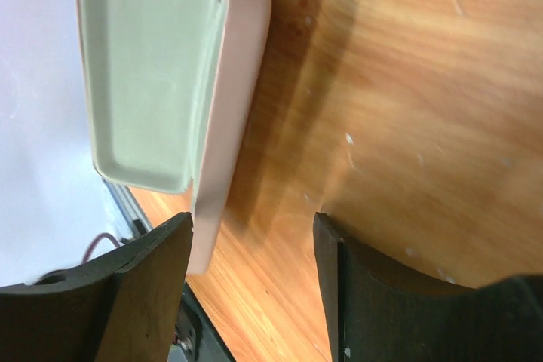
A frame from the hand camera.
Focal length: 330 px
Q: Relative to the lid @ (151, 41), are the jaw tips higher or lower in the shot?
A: lower
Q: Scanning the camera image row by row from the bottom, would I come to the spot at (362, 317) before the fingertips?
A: yes
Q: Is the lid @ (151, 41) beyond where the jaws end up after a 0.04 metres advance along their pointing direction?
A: yes
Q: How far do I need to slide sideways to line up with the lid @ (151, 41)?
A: 5.4 centimetres to the left
